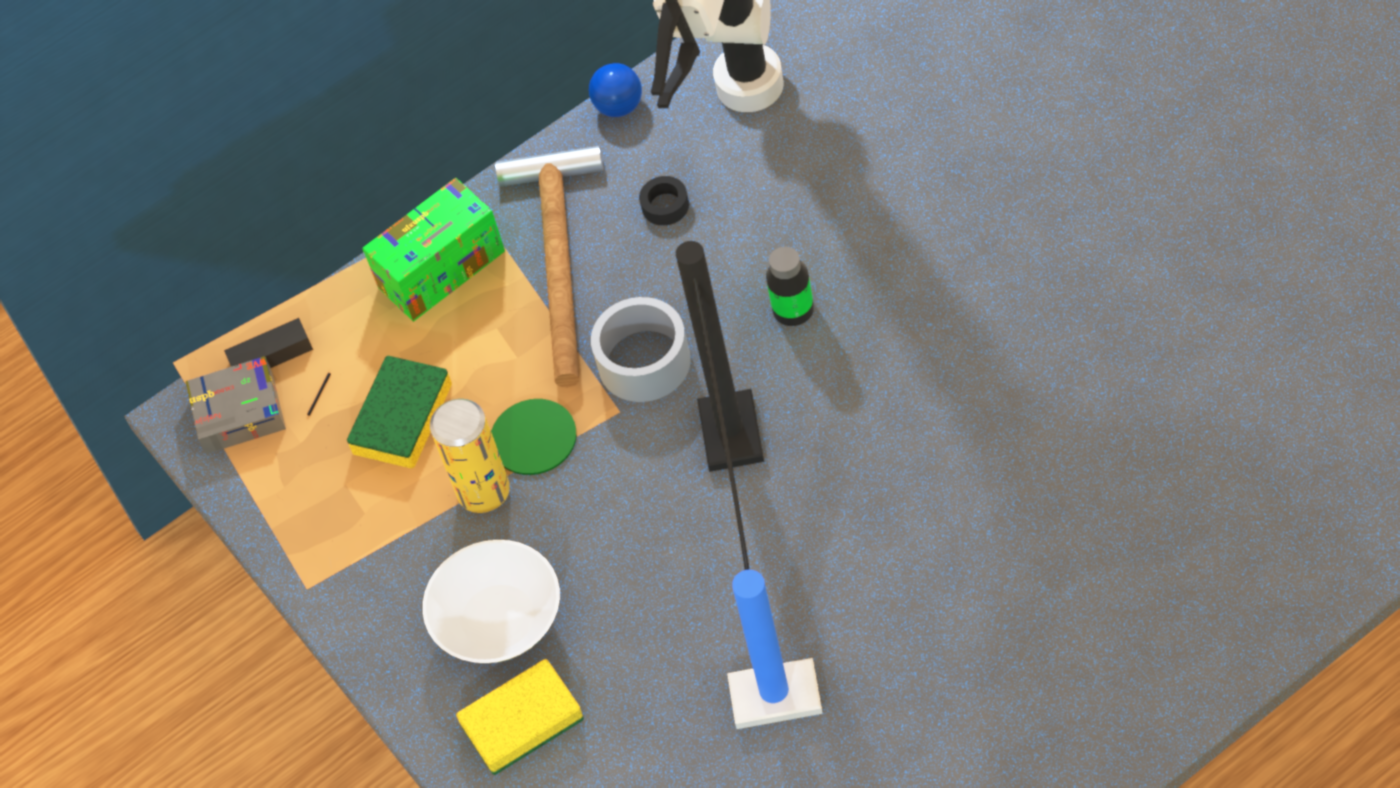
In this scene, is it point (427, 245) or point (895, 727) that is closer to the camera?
point (895, 727)

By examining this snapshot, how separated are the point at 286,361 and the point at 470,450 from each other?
12.58 inches

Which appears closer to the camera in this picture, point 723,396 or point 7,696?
point 723,396

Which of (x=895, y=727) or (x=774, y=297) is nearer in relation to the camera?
(x=895, y=727)

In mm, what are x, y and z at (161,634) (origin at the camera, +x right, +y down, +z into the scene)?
(-680, 304, 3590)

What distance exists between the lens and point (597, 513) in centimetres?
276.3

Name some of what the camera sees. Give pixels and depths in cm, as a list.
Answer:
- can [470, 455]: 268.8 cm
- bottle [789, 287]: 279.8 cm

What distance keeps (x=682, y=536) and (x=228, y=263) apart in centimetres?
92.3

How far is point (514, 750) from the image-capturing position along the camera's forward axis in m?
2.61

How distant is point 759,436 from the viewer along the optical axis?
2.77 meters

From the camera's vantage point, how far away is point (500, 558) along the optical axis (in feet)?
8.94

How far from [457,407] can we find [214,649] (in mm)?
1007

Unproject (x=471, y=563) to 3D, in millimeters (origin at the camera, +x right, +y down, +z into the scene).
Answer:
(-219, 162, 2724)

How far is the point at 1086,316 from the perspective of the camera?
2812mm

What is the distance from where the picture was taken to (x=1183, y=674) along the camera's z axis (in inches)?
101.95

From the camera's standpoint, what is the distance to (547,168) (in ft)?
9.74

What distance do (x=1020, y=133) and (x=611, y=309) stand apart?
47.3 cm

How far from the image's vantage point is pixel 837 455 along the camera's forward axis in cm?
276.3
